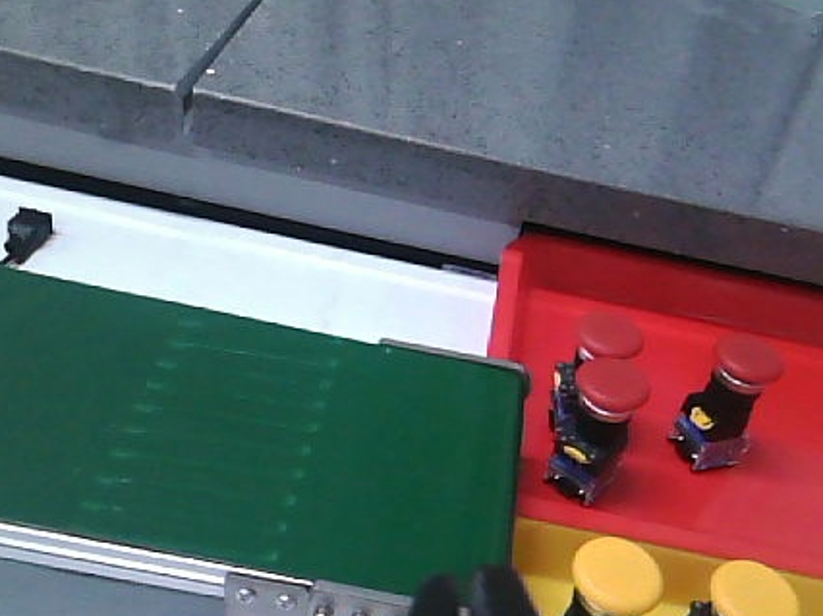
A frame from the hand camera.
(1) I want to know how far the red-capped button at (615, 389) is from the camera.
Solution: 48 cm
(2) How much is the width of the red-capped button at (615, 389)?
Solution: 4 cm
